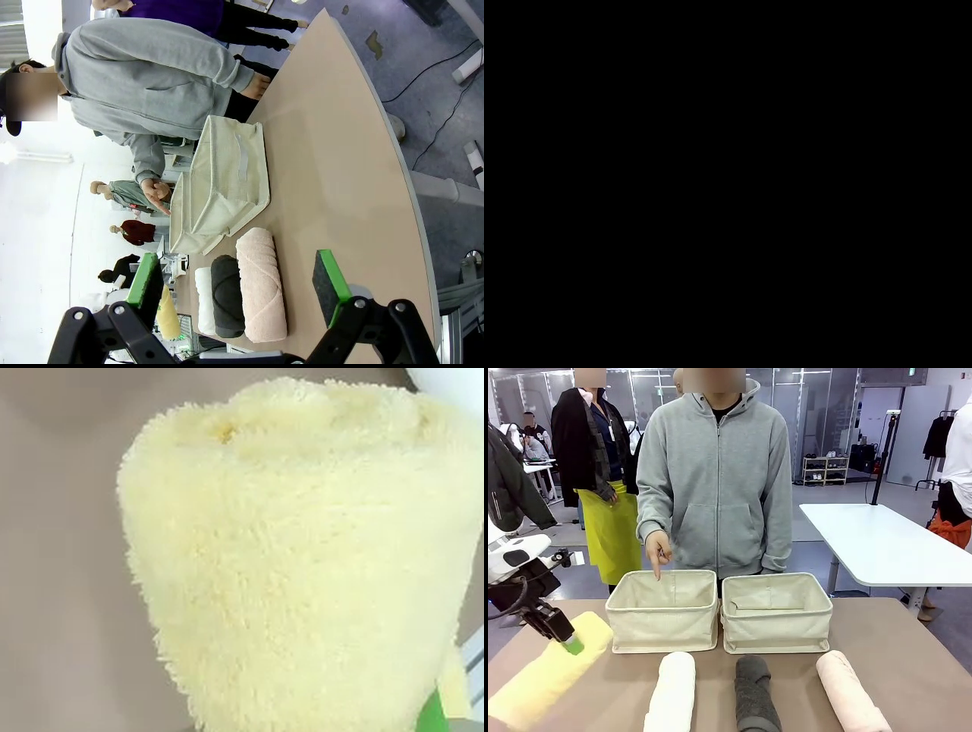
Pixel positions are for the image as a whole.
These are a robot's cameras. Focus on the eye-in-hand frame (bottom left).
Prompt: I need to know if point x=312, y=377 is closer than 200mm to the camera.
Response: no

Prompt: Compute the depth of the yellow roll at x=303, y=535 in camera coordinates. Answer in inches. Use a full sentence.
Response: From the lens, the yellow roll at x=303, y=535 is about 3.4in away.

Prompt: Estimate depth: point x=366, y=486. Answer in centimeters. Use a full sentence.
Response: From the lens, point x=366, y=486 is about 8.4cm away.

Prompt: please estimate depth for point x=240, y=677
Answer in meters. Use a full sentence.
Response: From where the picture was taken, point x=240, y=677 is about 0.101m away.

